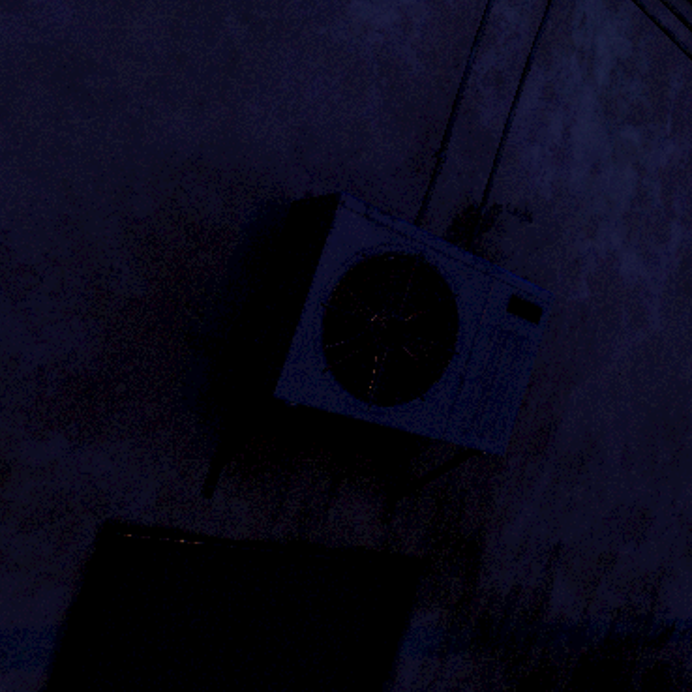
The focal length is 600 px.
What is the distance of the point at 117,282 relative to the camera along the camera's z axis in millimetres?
1721

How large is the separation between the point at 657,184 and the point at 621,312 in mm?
599

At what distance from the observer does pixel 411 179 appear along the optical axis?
2033mm

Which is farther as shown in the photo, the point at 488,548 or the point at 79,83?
the point at 488,548

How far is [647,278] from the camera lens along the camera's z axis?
2582 mm

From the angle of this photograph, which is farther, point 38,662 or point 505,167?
point 505,167

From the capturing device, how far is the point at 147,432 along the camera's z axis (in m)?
1.81

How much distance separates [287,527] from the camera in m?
2.02

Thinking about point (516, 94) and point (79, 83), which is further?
point (516, 94)

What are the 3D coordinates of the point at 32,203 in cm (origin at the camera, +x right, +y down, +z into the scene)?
(-77, -36, 162)

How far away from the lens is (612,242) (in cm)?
246

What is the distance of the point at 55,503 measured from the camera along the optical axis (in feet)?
5.70

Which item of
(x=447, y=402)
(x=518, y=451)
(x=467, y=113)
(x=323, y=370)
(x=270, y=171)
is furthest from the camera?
(x=518, y=451)

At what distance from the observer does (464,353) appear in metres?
1.71

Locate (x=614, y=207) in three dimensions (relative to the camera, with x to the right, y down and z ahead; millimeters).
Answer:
(1155, -597, 2438)

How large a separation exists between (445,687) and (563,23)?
2660 mm

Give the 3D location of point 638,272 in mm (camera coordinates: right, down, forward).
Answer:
(1325, -331, 2553)

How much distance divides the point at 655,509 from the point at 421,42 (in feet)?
7.85

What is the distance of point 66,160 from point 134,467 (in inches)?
33.2

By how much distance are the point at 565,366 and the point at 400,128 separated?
1193 mm

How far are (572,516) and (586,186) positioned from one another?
4.72 feet

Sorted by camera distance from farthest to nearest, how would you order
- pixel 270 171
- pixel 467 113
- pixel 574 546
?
1. pixel 574 546
2. pixel 467 113
3. pixel 270 171

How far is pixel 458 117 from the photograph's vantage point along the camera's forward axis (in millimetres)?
2075
